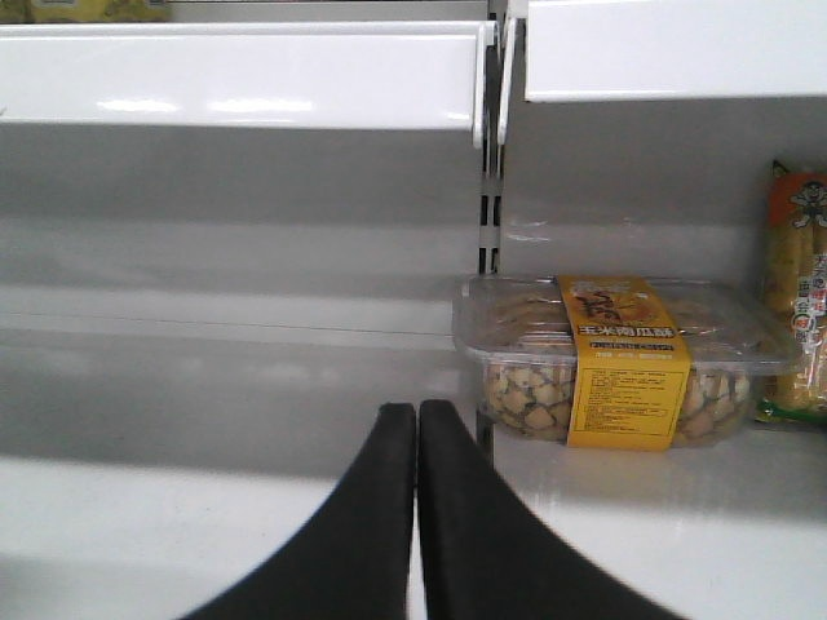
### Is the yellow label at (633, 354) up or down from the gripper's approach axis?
down

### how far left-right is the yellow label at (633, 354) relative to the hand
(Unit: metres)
right: 0.150

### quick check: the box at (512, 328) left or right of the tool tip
right

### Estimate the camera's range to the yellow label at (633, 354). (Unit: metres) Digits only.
0.424

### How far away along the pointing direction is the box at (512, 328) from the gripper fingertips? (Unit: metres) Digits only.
0.329

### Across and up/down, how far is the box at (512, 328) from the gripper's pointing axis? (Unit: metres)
right: 0.078 / down: 0.127

